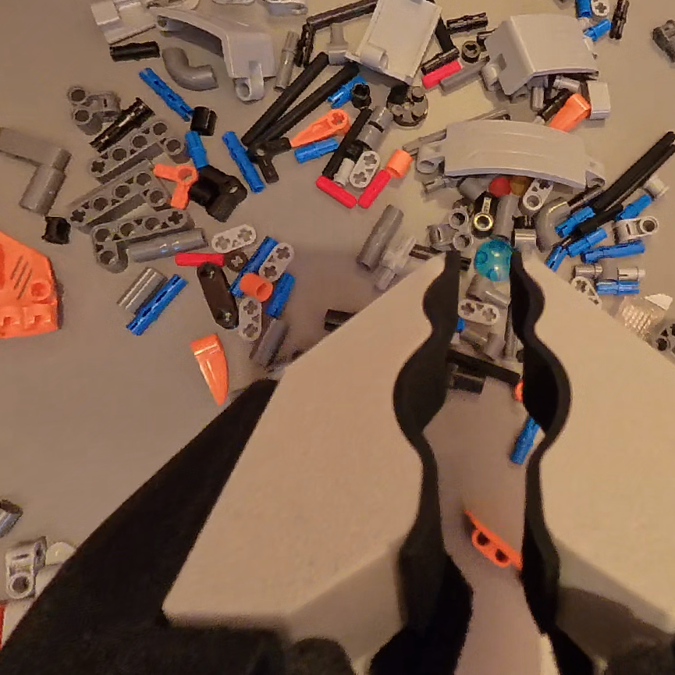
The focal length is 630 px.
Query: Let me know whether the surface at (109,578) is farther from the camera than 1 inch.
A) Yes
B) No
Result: A
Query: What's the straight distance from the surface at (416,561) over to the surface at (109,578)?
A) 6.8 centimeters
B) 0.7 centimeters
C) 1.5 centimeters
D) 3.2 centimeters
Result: D
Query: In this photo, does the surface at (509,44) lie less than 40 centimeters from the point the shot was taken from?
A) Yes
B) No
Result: A
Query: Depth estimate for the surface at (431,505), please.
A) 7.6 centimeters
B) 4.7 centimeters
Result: A
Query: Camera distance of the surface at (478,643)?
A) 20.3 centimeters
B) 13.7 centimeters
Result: A
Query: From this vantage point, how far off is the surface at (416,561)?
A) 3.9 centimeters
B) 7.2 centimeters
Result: B
